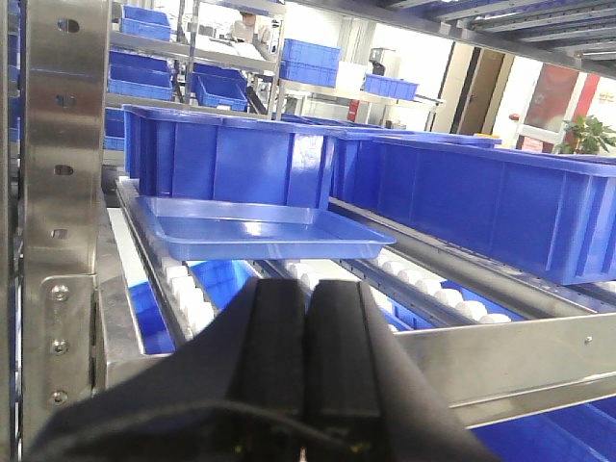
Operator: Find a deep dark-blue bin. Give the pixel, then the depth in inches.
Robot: (226, 155), 31 inches
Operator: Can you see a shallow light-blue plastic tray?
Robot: Yes
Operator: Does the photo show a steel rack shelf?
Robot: Yes
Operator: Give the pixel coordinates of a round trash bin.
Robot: Not in view
